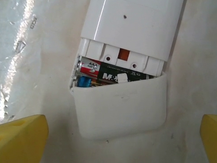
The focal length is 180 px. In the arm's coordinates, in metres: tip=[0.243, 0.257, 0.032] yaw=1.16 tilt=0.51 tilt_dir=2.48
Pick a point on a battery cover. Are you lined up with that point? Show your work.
Battery cover: pixel (121, 105)
Where the gripper would land: (121, 118)
Error right in the image ≈ 0.000 m
Error up in the image ≈ 0.009 m
Image right, in the arm's axes = (cos(yaw), sin(yaw)) = (cos(1.16), sin(1.16)) = (0.399, 0.917)
Image up, in the arm's axes = (-sin(yaw), cos(yaw)) = (-0.917, 0.399)
Move = error right × image right + error up × image up = 0.000 × (0.399, 0.917) + 0.009 × (-0.917, 0.399) = (-0.008, 0.004) m
Target = tip + move = (0.243, 0.257) + (-0.008, 0.004) = (0.235, 0.261) m
Length of the move = √((-0.008)² + 0.004²) = 0.009 m
Lined up (within 0.02 m)? 0.009 < 0.02, so yes
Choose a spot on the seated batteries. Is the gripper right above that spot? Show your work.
Seated batteries: pixel (114, 70)
Where the gripper would land: (121, 118)
Error right in the image ≈ -0.004 m
Error up in the image ≈ 0.029 m
Image right, in the arm's axes = (cos(yaw), sin(yaw)) = (cos(1.16), sin(1.16)) = (0.399, 0.917)
Image up, in the arm's axes = (-sin(yaw), cos(yaw)) = (-0.917, 0.399)
Move = error right × image right + error up × image up = -0.004 × (0.399, 0.917) + 0.029 × (-0.917, 0.399) = (-0.028, 0.008) m
Target = tip + move = (0.243, 0.257) + (-0.028, 0.008) = (0.215, 0.265) m
Length of the move = √((-0.028)² + 0.008²) = 0.029 m
Lined up (within 0.02 m)? 0.029 ≥ 0.02, so no
